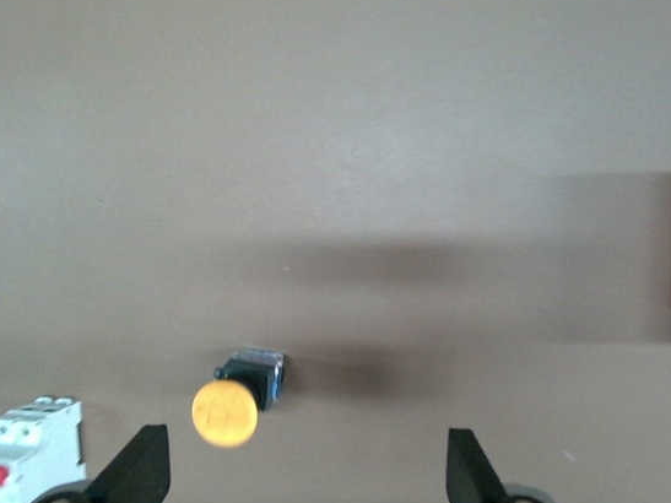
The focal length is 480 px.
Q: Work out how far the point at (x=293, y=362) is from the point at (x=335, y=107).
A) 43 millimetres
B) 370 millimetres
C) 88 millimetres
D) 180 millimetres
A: D
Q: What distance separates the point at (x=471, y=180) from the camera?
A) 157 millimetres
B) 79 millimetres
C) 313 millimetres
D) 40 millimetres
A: C
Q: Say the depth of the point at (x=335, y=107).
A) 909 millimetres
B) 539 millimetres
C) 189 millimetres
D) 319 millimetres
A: D
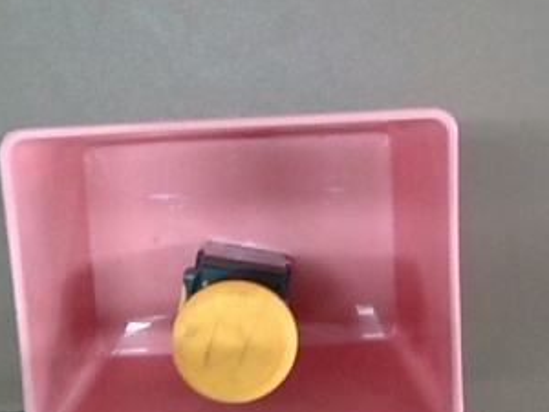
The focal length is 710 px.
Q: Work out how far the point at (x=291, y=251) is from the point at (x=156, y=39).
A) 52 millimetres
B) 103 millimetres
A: B
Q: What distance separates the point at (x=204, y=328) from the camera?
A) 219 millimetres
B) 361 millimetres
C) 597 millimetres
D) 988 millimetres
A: A
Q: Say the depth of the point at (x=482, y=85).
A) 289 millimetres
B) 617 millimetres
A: A
